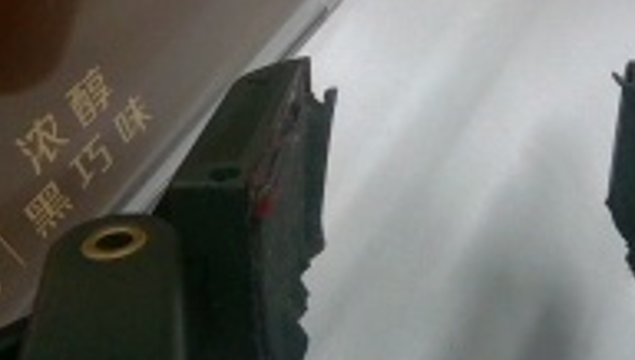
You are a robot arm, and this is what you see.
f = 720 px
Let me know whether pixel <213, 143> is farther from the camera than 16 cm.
Nope.
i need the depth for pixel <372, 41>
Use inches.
6 in.
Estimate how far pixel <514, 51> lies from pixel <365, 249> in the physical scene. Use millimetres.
54 mm.
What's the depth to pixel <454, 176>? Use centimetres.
13 cm.
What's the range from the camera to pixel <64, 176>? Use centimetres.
11 cm.
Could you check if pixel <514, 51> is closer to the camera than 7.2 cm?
Nope.
